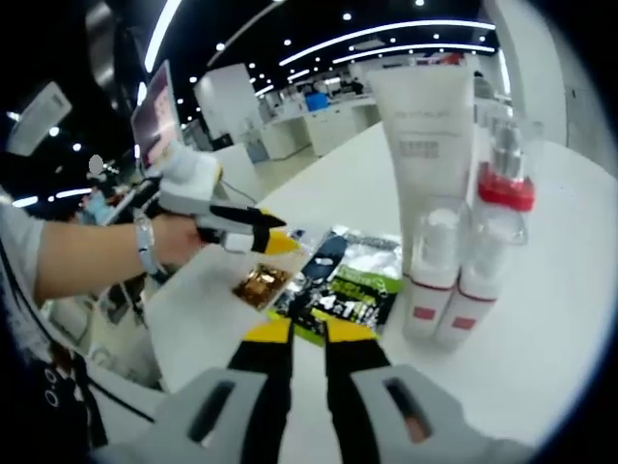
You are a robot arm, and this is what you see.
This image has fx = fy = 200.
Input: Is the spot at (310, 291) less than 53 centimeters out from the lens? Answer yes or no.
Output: yes
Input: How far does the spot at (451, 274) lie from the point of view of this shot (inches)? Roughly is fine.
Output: 3 inches
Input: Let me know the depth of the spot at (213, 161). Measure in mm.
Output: 190 millimeters
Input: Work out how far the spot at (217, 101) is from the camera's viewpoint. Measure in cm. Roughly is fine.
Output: 320 centimeters
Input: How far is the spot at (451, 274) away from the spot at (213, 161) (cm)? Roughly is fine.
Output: 23 centimeters
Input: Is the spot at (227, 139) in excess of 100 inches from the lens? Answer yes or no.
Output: yes
